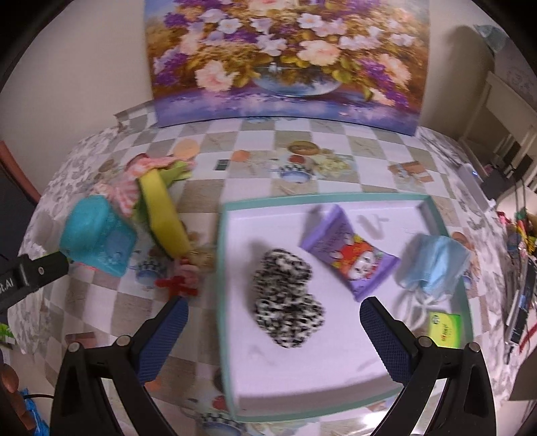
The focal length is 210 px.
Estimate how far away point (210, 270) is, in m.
0.228
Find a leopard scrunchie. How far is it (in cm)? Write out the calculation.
Pixel: (285, 298)
Edge pixels: (254, 308), (308, 290)
Span in the image = √((308 - 254)² + (308 - 290)²) = 57 px
Real span ≈ 5.4 cm
Distance = focal length × real span / span in the image = 210 × 5.4 / 57 = 19.9 cm
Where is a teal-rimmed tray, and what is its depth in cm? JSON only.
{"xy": [223, 268], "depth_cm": 20.1}
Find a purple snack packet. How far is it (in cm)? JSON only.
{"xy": [349, 257], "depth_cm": 19.2}
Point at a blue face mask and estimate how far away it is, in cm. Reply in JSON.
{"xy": [436, 265], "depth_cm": 18.4}
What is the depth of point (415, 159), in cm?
31.0
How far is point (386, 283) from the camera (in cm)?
21.0
